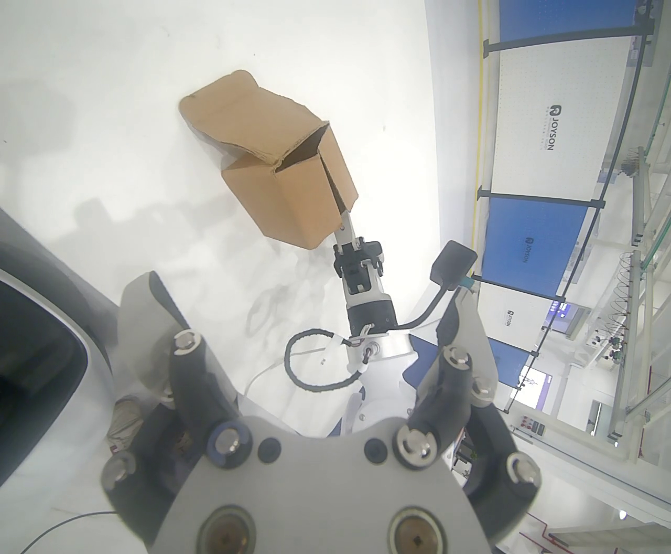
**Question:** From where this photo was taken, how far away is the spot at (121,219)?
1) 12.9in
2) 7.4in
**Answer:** 2) 7.4in

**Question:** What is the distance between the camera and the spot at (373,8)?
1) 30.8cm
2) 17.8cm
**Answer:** 1) 30.8cm

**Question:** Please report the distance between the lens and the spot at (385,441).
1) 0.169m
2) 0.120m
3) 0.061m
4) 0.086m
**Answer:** 3) 0.061m

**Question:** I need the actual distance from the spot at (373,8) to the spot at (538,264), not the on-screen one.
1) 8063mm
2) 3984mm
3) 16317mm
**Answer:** 2) 3984mm

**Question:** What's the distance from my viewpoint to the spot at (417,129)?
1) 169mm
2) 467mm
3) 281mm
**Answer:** 2) 467mm

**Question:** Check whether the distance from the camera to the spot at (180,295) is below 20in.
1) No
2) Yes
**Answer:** 2) Yes

